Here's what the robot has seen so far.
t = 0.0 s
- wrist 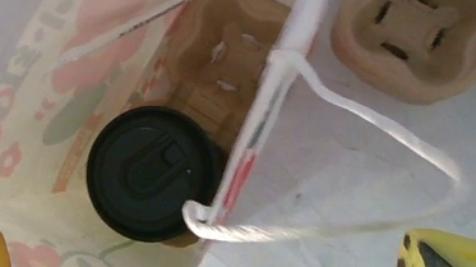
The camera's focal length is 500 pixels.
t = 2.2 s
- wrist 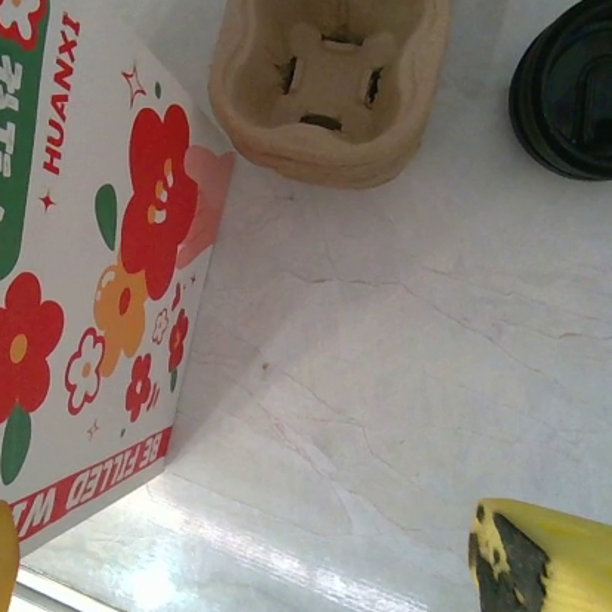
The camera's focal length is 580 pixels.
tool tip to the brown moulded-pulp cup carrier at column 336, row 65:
280 millimetres
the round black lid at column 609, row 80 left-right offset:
right by 191 millimetres
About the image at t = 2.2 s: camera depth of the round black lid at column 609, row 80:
295 millimetres
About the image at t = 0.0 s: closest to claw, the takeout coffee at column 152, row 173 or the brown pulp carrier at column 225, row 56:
the takeout coffee
